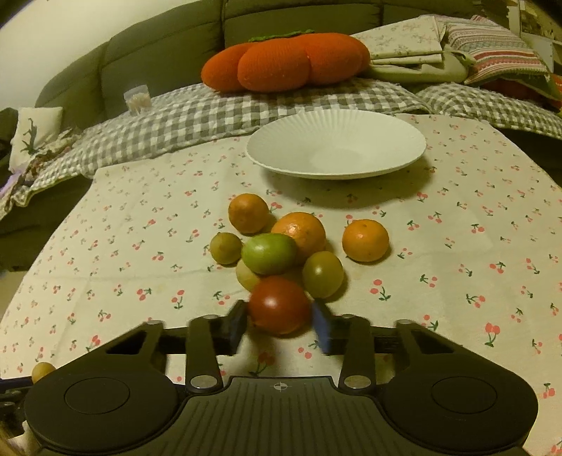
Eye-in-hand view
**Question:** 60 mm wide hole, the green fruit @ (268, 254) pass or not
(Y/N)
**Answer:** Y

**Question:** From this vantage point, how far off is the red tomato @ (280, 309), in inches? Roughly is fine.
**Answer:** It's roughly 6 in from the lens.

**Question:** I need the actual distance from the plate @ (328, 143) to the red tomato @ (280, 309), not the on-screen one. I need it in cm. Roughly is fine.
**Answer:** Somewhere around 27 cm.

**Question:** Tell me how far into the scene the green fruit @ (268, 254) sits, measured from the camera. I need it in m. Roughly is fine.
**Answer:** I'd estimate 0.16 m.

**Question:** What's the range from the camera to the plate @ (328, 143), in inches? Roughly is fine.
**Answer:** Close to 13 in.

